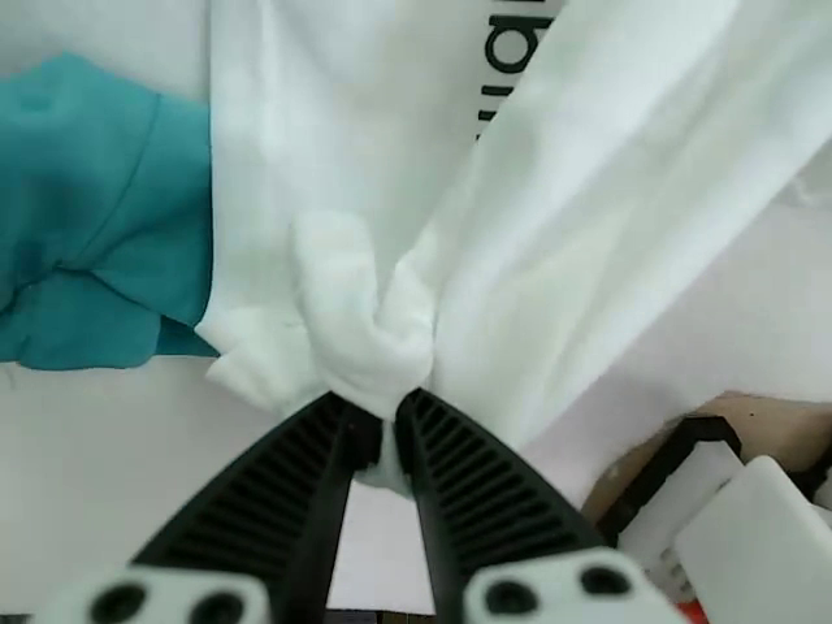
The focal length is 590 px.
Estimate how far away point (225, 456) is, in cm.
20.1
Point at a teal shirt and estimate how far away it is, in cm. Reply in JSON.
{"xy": [91, 234], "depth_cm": 14.6}
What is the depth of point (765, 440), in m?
0.197
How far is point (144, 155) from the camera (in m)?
0.142
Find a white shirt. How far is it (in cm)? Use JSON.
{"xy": [365, 339], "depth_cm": 13.1}
